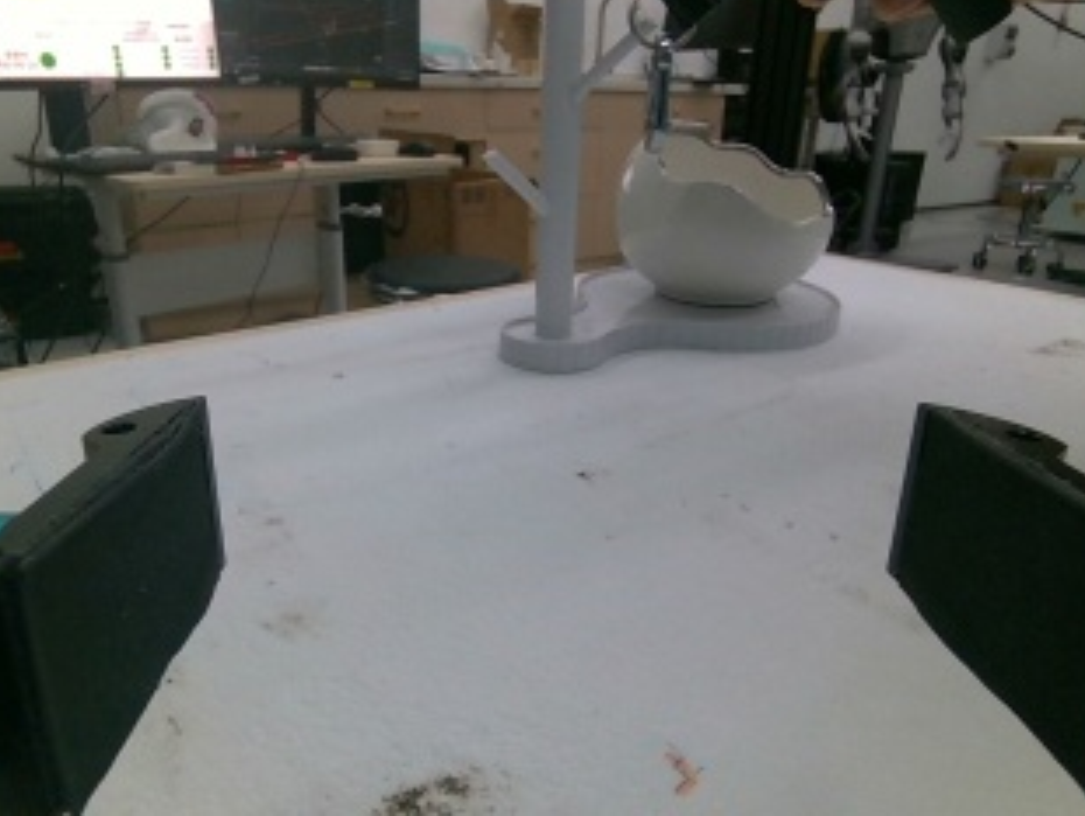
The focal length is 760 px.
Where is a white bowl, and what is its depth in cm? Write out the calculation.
Position in the image: (722, 215)
Endpoints: (621, 208), (828, 242)
Apparent span = sqrt((828 - 621)^2 + (242 - 208)^2) = 210 px
Physical span: about 12.3 cm
Depth = focal length * physical span / apparent span = 760 * 12.3 / 210 = 44.5 cm
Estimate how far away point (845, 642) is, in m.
0.210
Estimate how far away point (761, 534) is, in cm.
26.4
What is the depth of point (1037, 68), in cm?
330.4
